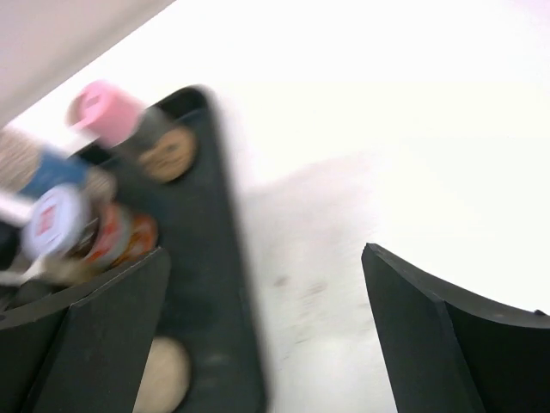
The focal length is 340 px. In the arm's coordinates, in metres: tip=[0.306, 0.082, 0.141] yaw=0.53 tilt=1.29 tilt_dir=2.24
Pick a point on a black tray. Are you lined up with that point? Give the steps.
Black tray: pixel (204, 314)
Going straight down, the gripper lands at: (347, 290)
Offset right in the image ≈ -0.127 m
Offset up in the image ≈ -0.011 m
Image right, in the arm's axes = (cos(yaw), sin(yaw)) = (cos(0.53), sin(0.53)) = (0.863, 0.506)
Image up, in the arm's axes = (-sin(yaw), cos(yaw)) = (-0.506, 0.863)
Move = offset right × image right + offset up × image up = -0.127 × (0.863, 0.506) + (-0.011) × (-0.506, 0.863) = (-0.104, -0.074) m
Target = tip + move = (0.306, 0.082) + (-0.104, -0.074) = (0.202, 0.008) m
Length of the move = √((-0.104)² + (-0.074)²) = 0.128 m
Lined up (within 0.02 m)? 0.128 ≥ 0.02, so no
